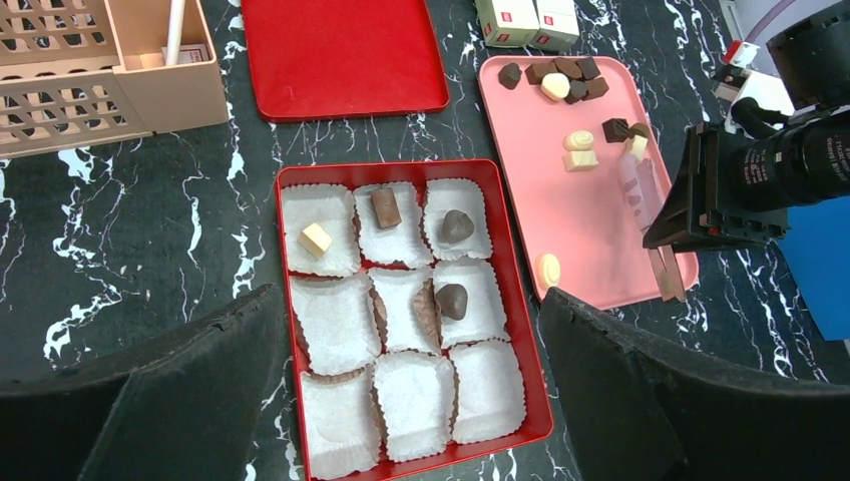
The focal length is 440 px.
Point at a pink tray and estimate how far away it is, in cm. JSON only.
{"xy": [573, 215], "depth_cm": 48.5}
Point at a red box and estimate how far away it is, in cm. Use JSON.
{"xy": [352, 175], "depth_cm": 38.8}
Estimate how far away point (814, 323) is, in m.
0.55
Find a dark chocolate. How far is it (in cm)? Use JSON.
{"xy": [458, 227], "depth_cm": 41.4}
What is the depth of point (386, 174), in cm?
39.5
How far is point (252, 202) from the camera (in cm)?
39.4
